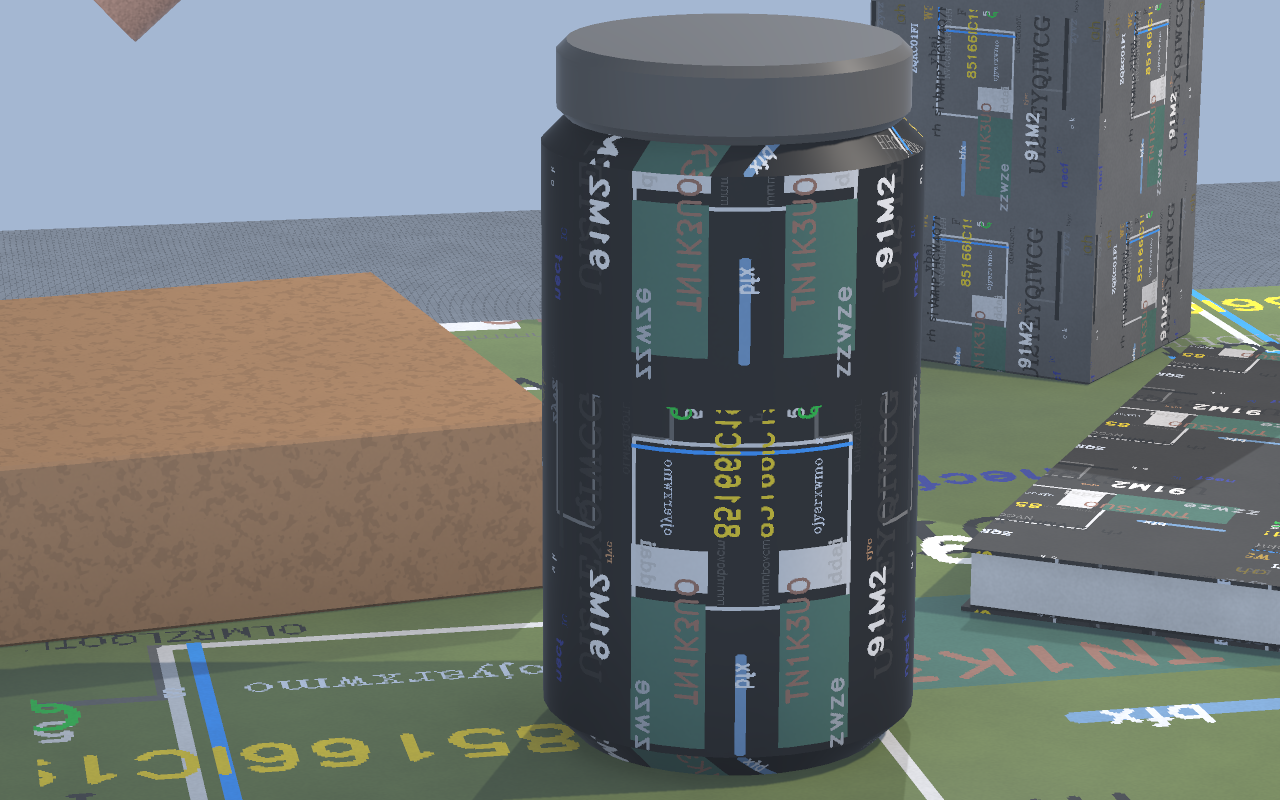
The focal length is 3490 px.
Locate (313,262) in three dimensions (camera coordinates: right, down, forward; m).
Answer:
(-0.483, -0.203, 5.157)

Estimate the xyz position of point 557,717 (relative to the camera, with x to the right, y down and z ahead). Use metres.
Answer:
(-0.017, 0.065, 0.717)

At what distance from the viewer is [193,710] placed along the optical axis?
2.364 feet

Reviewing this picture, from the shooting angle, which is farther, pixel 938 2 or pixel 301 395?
pixel 938 2

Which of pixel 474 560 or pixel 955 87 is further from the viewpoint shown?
pixel 955 87

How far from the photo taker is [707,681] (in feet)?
2.21

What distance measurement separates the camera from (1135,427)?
0.88 m

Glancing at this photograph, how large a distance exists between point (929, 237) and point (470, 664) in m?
0.29

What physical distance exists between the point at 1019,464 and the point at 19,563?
0.905ft

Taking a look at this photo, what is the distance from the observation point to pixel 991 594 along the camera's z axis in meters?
0.78

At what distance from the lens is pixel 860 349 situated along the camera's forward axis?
2.184 ft

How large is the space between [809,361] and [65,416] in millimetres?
207

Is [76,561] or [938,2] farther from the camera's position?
[938,2]

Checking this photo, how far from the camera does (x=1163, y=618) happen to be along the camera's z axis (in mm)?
769

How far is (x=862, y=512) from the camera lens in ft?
2.21

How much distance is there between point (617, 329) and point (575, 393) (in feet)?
0.06

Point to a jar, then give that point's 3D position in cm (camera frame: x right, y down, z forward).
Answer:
[731, 389], at (1.7, -0.2, 65.9)

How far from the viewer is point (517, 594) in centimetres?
79.6
